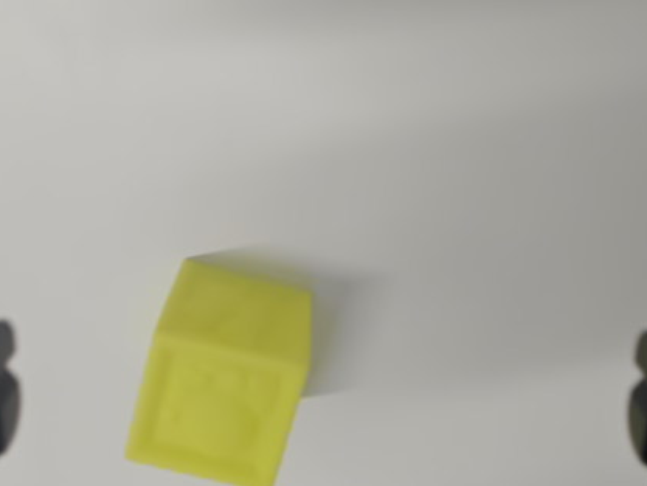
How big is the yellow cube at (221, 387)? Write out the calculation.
Physical span ≈ 7.5 cm
Opposite edges: (198, 476), (252, 277)
Apparent span = sqrt((252 - 198)^2 + (476 - 277)^2) = 206 px
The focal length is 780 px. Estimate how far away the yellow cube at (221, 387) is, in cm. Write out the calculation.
Distance = focal length * physical span / apparent span = 780 * 7.5 / 206 = 28.4 cm
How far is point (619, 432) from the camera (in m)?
0.341
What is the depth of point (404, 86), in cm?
29.5
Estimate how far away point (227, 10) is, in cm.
28.7
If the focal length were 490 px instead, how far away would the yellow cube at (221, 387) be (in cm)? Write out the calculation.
Distance = focal length * physical span / apparent span = 490 * 7.5 / 206 = 17.8 cm
